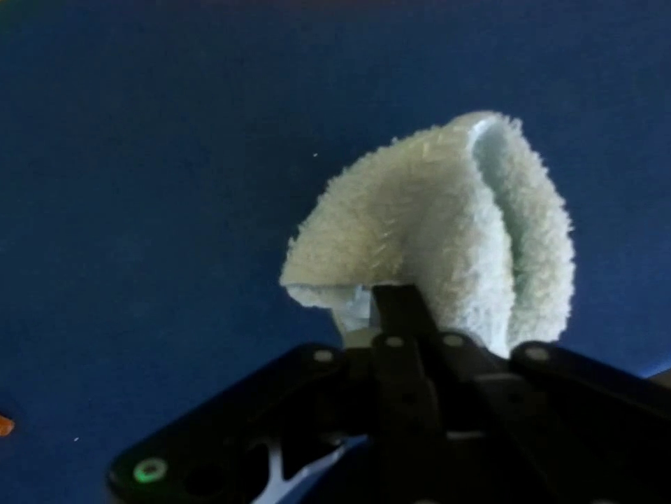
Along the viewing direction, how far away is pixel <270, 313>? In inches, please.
12
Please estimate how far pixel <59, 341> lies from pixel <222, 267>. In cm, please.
11
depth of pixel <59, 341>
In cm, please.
29
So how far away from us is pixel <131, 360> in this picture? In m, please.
0.30
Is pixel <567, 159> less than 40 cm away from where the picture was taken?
Yep
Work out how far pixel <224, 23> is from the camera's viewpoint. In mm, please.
254
